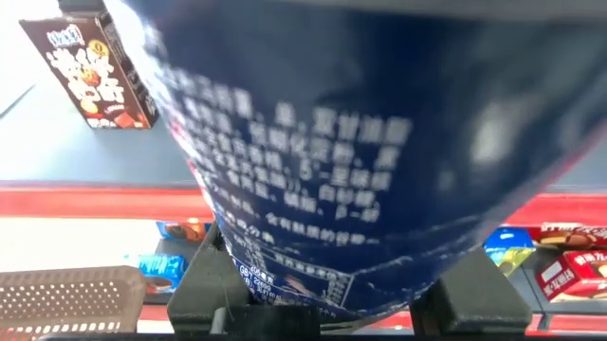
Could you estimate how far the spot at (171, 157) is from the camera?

37.8 cm.

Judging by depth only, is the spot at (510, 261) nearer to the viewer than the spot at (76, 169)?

No.

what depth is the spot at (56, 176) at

35.6 cm.

